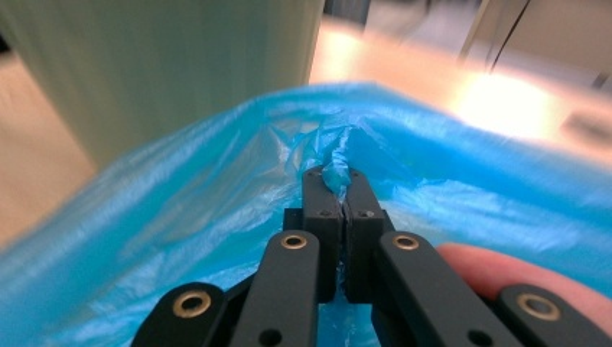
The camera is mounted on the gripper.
| the spot at pixel (334, 77) depth from viewpoint (centimetres) | 36.0 |
| the spot at pixel (344, 77) camera depth (centimetres) | 36.2 |
| excess range of the spot at pixel (562, 80) relative to the spot at pixel (598, 126) (centimetres) | 166.7 |
| distance camera to the spot at pixel (547, 58) (centimetres) | 126.8 |
